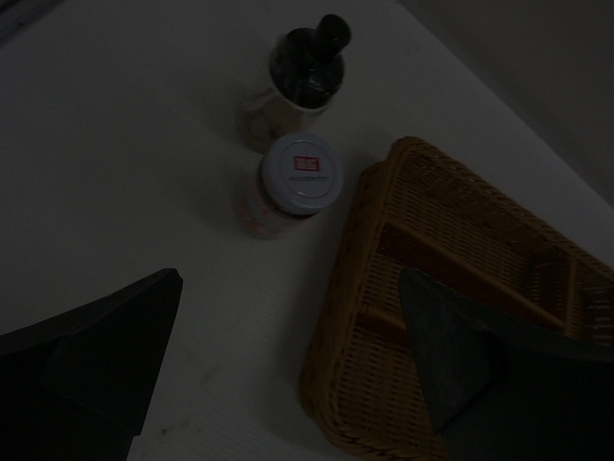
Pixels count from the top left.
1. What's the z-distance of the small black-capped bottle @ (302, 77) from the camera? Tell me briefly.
Estimated at 27.4 centimetres.
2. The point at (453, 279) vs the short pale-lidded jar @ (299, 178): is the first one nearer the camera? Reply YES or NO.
NO
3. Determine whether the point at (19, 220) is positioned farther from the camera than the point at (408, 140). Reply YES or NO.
NO
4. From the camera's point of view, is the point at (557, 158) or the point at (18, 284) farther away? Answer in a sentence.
The point at (557, 158) sits farther back.
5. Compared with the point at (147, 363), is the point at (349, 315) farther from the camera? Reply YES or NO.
YES
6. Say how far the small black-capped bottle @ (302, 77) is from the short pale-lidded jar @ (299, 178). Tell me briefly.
Just about 7.6 centimetres.
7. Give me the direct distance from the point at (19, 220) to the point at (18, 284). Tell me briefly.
Looks like 4.8 centimetres.
